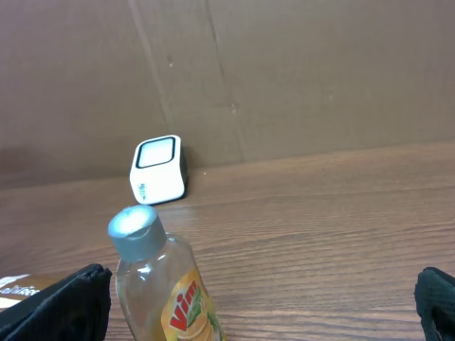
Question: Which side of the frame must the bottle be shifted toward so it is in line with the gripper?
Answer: right

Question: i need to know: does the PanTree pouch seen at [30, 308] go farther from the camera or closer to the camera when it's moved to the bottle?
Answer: farther

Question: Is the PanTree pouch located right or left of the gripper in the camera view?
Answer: left

